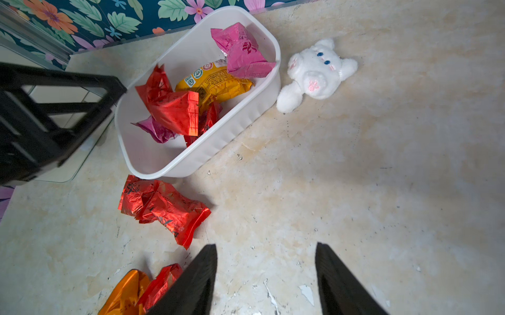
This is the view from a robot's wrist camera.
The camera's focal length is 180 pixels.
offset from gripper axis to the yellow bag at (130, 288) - left: 168 mm, down: 161 mm
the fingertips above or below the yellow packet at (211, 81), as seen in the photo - below
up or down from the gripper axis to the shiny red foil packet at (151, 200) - down
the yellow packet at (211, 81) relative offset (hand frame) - left: 66 mm, up: 63 mm, forward: 195 mm
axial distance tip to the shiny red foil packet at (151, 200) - 121 mm
